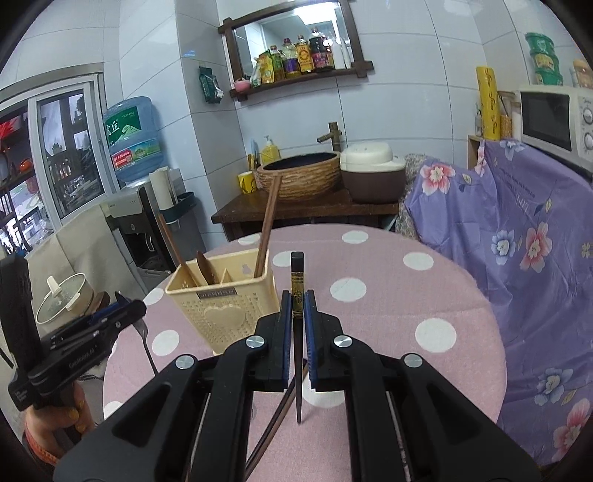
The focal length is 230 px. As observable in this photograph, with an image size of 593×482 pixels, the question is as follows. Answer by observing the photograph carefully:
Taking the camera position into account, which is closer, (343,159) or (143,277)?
(343,159)

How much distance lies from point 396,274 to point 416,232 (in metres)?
0.370

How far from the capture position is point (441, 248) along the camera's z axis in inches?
25.53

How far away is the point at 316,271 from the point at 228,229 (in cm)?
71.0

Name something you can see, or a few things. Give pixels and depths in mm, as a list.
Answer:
- dark chopstick (297, 308): 121 mm

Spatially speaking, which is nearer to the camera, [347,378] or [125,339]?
[347,378]

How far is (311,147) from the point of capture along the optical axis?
3.815 feet

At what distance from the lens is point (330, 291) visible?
43.1cm

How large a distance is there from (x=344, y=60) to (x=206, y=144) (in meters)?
0.764

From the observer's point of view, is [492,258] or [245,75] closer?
[492,258]

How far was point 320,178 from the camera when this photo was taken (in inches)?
33.17

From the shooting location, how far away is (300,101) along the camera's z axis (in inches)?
41.14

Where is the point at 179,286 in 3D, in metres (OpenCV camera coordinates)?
(-0.167, 0.067, 0.288)

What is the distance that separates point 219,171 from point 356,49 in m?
0.927

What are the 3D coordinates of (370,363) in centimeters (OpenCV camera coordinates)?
(2.4, 4.0, 6.3)

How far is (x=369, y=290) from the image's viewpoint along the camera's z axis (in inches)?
16.19

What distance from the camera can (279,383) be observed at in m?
0.061

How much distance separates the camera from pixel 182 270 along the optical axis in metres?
0.307
